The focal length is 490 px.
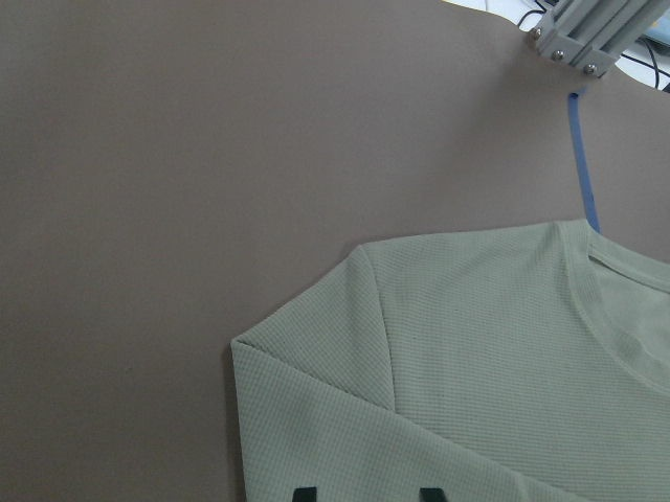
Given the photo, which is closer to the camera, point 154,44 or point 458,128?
point 154,44

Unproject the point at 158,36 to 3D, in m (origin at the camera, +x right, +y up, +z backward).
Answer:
(-0.105, 0.129, -0.288)

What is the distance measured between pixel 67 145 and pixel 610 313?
32.2cm

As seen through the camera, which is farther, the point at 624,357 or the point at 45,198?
the point at 624,357

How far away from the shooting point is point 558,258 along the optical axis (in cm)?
30.7

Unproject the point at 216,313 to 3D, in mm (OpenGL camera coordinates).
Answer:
(-55, -27, -224)

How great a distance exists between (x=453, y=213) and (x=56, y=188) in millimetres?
216

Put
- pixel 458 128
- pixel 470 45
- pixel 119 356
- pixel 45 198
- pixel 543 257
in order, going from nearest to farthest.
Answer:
pixel 119 356, pixel 45 198, pixel 543 257, pixel 458 128, pixel 470 45

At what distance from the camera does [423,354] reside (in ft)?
0.810

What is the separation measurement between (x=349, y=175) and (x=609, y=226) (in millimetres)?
194

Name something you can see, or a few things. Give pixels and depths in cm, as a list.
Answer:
- cloth [471,346]: 25.8 cm
- aluminium post [576,36]: 38.5 cm

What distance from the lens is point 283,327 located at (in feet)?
0.756

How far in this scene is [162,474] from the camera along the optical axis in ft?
0.619

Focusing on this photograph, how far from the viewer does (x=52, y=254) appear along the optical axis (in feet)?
0.699

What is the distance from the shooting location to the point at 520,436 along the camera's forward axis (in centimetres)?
24.2

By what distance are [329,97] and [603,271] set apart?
8.28 inches

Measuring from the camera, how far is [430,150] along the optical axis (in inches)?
12.54

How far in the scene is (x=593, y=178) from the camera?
360mm
